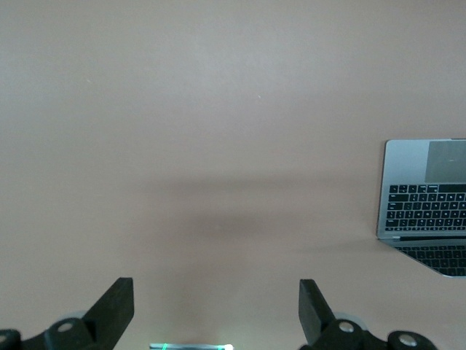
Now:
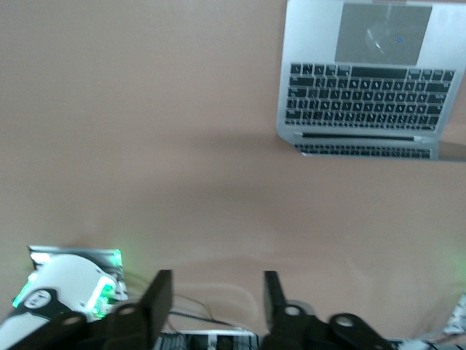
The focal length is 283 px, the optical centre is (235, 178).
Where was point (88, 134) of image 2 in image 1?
[219, 245]
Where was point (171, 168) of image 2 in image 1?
[286, 270]
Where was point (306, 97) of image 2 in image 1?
[403, 209]
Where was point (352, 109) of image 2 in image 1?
[441, 216]
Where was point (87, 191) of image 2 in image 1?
[211, 292]
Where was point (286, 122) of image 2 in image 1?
[386, 229]
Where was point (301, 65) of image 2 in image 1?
[397, 186]
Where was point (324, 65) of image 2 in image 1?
[416, 185]
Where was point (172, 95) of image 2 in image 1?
[292, 212]
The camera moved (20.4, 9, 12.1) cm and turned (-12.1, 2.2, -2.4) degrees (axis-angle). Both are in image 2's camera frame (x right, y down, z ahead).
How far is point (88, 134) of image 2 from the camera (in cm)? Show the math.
Match in image 1: (219, 245)
Lens distortion: small
With the camera's turn undone = (219, 245) rotated by (12.1, -2.2, 2.4) degrees = (207, 183)
Shift in x = 207 - 88 = 119 px
Pixels from centre = 207 - 235 = -28 px
Depth = (focal length * move right - pixels from centre * move ahead) / shift = (283 * 20.4 - (-28) * 12.1) / 119 = (5773.2 - (-338.8)) / 119 = 6112 / 119 = 51.4 cm
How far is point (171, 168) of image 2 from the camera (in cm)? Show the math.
Match in image 1: (286, 270)
Lens distortion: small
With the camera's turn undone = (286, 270) rotated by (12.1, -2.2, 2.4) degrees = (270, 209)
Shift in x = 270 - 171 = 99 px
Pixels from centre = 270 - 235 = 35 px
Depth = (focal length * move right - pixels from centre * move ahead) / shift = (283 * 20.4 - 35 * 12.1) / 99 = (5773.2 - 423.5) / 99 = 5349.7 / 99 = 54.0 cm
